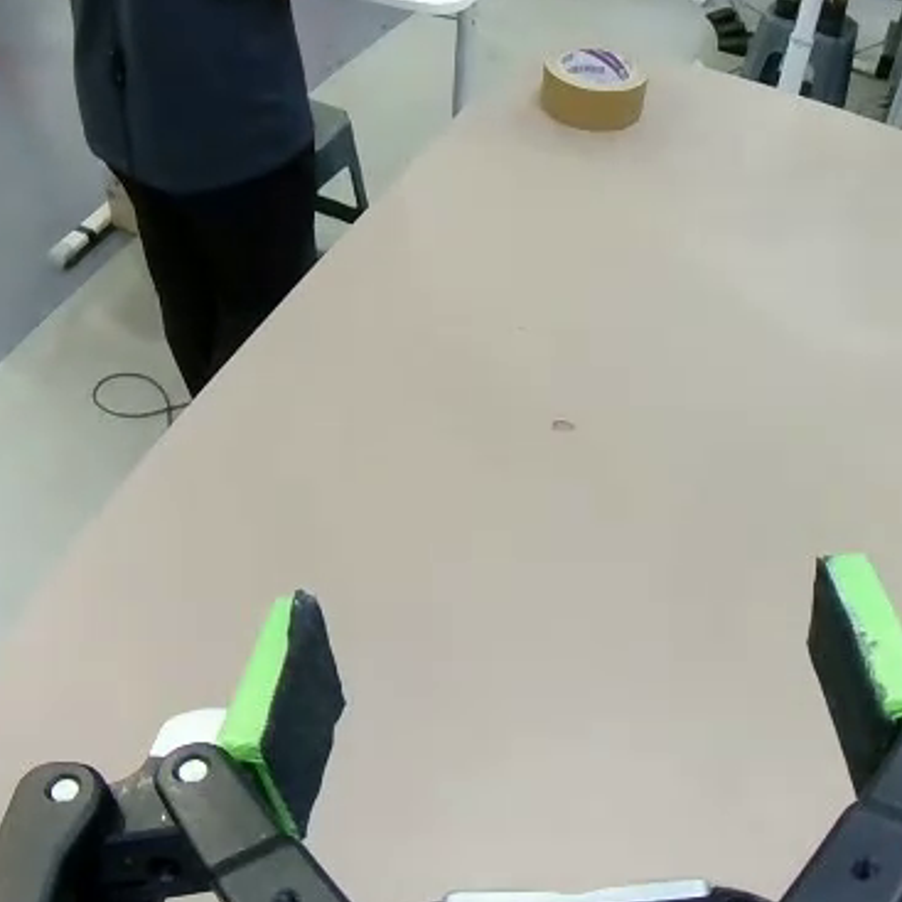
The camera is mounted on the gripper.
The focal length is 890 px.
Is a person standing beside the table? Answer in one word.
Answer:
Yes
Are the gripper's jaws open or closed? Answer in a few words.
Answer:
Open, with nothing between them
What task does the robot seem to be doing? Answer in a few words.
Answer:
Reaching for an item on the table
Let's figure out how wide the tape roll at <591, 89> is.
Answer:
4.3 inches, roughly.
